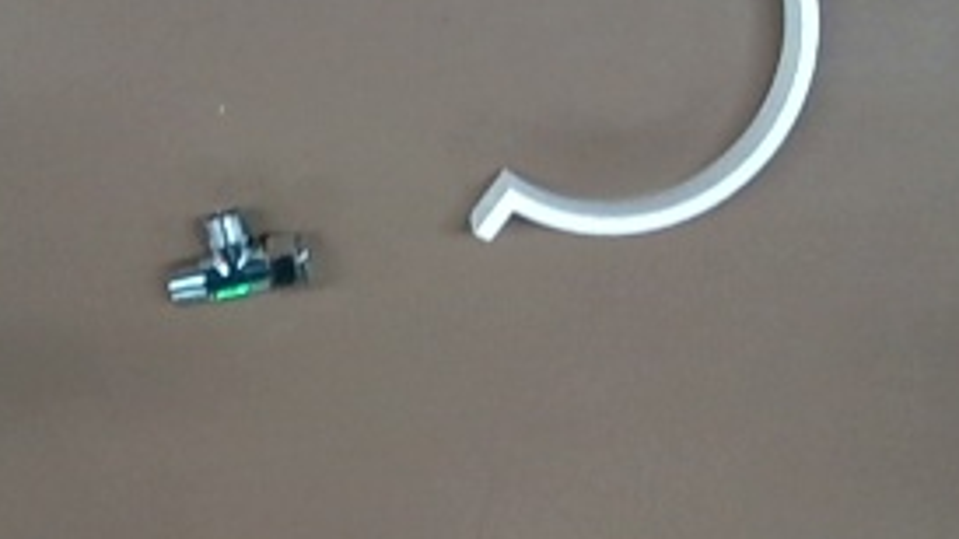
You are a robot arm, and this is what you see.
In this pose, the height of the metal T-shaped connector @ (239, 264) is 0.6 inches.
